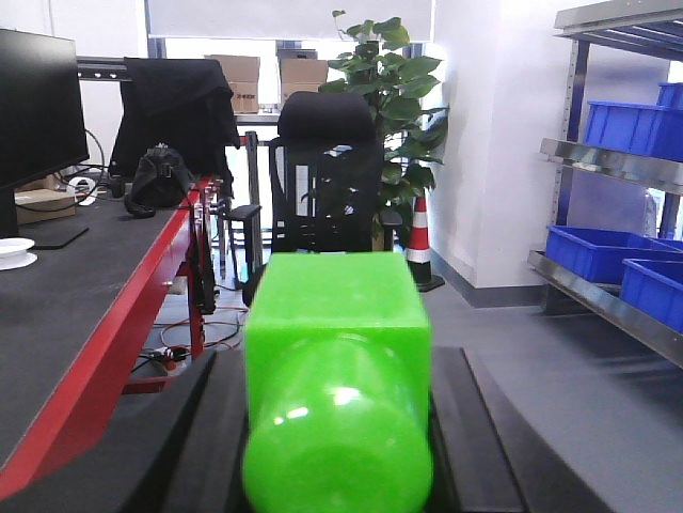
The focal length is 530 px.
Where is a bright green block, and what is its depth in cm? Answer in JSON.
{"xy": [336, 353], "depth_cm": 8.3}
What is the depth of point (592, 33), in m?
2.15
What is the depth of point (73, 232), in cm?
128.5
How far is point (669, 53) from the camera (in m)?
2.24
